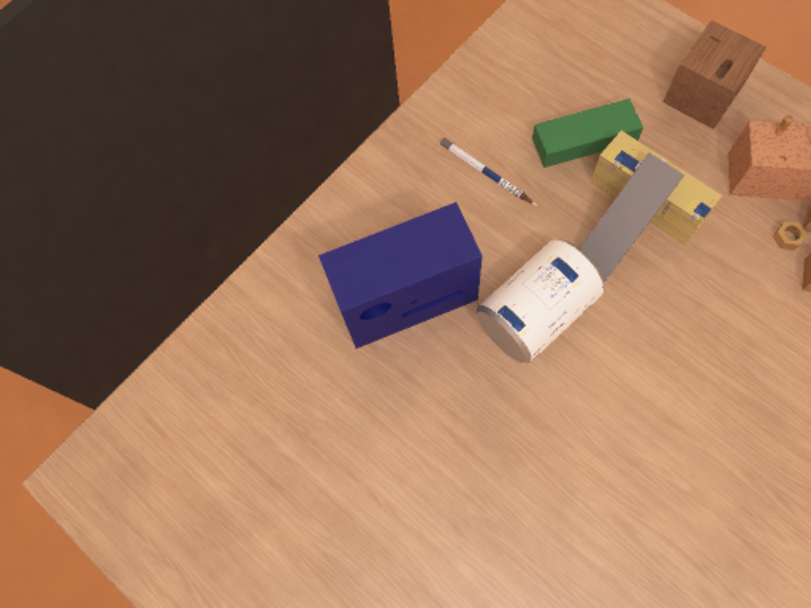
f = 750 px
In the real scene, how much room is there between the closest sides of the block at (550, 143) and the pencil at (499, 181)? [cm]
Approx. 3.9 cm.
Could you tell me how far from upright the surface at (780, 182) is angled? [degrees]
Approx. 0°.
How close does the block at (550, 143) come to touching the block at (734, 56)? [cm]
Approx. 4.7 cm.
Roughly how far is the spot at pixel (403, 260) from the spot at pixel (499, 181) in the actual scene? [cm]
Approx. 20.2 cm.
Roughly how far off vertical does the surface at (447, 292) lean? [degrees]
Approx. 2°.
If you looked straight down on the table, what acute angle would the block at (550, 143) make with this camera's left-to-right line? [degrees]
Approx. 16°.
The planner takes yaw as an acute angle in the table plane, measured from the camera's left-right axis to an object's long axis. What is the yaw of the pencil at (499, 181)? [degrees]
Approx. 40°.
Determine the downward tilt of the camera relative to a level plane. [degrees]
Approx. 70°.
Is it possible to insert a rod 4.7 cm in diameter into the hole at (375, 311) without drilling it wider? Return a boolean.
False
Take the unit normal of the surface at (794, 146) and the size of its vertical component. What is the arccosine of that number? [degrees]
Approx. 0°.
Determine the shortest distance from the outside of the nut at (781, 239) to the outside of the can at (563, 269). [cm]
Approx. 20.2 cm.
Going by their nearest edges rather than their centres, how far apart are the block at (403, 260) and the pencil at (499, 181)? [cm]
Approx. 9.2 cm.
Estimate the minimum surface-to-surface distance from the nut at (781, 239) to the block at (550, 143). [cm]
Approx. 17.5 cm.
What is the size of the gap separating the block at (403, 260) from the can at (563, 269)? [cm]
Approx. 1.5 cm.
